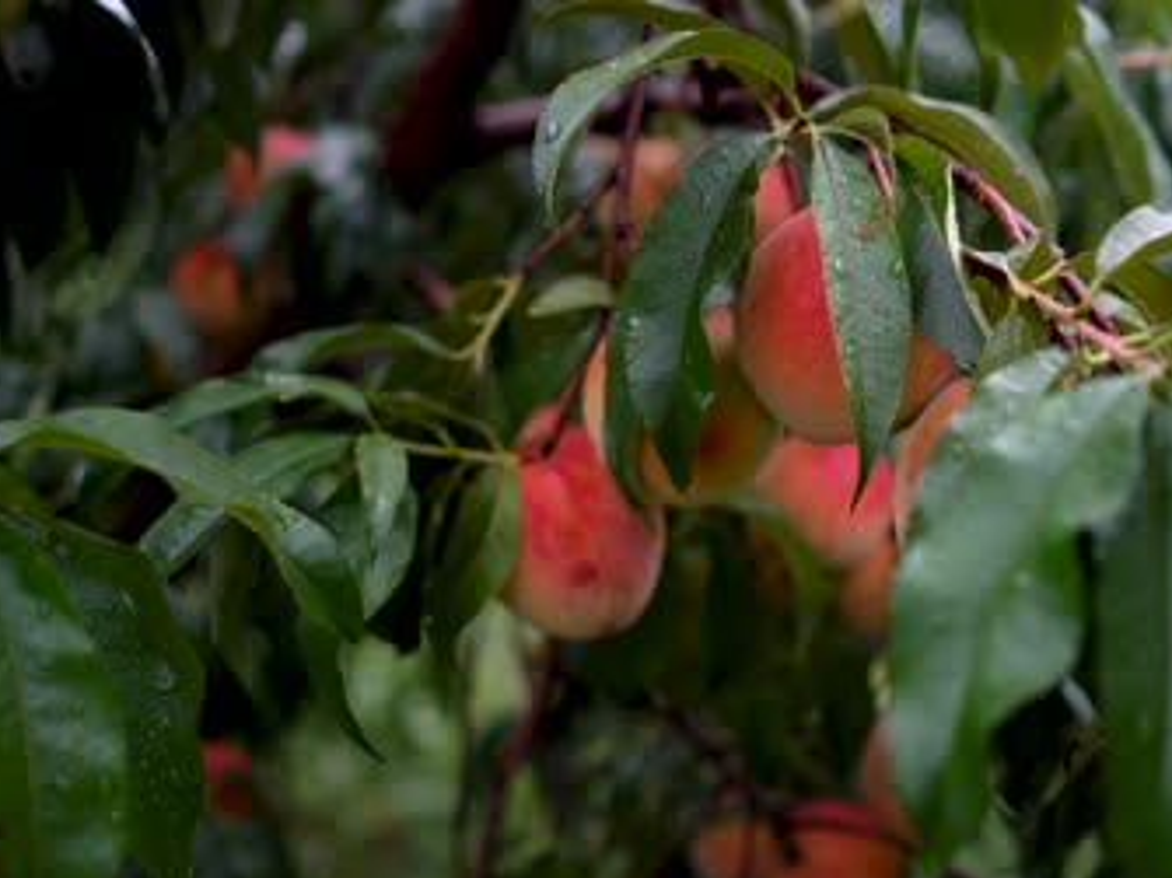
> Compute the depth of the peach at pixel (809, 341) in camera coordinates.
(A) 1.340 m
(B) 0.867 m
B
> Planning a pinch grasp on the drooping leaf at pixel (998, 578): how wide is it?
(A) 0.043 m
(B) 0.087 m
A
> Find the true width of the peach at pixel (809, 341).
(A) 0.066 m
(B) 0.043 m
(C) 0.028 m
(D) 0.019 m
A
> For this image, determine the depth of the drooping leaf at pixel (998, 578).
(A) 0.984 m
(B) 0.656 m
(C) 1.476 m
B
